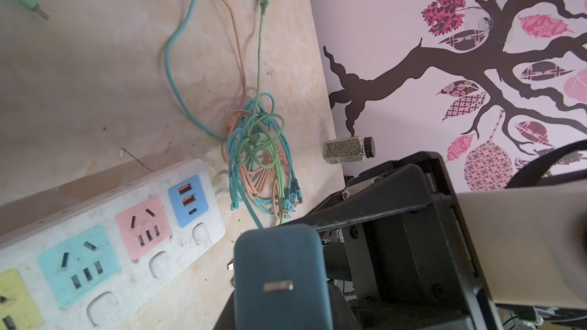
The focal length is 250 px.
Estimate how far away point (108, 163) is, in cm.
19.7
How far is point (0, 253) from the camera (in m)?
0.12
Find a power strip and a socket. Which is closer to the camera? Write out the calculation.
Power strip: at (20, 304), depth ≈ 12.9 cm
Socket: at (80, 262), depth ≈ 15.2 cm
Comparison: 12.9 < 15.2
Closer to the camera: power strip
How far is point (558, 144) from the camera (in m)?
0.52
